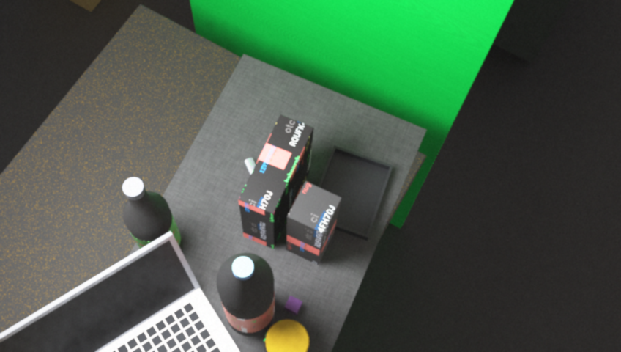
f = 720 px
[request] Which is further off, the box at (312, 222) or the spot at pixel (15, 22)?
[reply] the spot at pixel (15, 22)
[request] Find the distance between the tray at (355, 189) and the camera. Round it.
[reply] 1.4 metres
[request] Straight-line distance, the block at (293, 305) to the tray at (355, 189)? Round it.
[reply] 0.3 metres
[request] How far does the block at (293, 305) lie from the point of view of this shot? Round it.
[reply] 1.3 metres
